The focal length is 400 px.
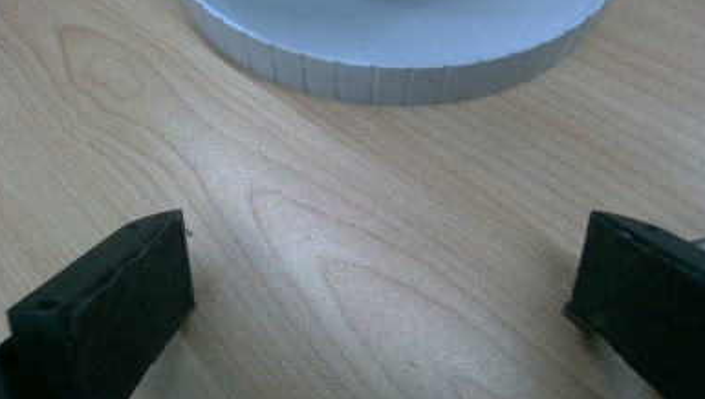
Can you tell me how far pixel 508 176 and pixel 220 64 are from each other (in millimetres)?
96

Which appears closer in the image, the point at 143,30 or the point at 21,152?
the point at 21,152

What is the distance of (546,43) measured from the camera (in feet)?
0.379

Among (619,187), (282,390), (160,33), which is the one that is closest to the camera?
(282,390)

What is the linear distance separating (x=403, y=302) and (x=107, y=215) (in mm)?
80

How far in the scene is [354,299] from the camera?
0.095m

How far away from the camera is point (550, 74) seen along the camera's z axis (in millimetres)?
128

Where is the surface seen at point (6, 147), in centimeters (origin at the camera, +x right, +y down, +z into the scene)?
(-10.1, -1.5, 11.4)

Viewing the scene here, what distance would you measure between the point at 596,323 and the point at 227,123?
0.349ft

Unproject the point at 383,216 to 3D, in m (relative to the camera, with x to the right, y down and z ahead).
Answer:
(0.008, 0.005, 0.105)

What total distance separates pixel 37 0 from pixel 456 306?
0.178 metres

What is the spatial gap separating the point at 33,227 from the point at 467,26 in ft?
0.438

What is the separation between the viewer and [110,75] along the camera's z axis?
0.127 m

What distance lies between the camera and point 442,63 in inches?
4.33

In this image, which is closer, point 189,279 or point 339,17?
point 189,279

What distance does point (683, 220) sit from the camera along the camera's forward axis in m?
0.105

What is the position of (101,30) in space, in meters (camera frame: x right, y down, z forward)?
(-0.088, -0.059, 0.137)

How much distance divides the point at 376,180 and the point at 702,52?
0.395 feet

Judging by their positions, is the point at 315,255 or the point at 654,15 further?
the point at 654,15

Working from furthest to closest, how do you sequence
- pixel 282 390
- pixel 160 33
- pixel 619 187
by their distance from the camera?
pixel 160 33, pixel 619 187, pixel 282 390

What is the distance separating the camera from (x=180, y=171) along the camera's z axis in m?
0.111

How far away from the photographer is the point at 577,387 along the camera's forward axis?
0.283 feet

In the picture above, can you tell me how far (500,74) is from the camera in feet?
0.384
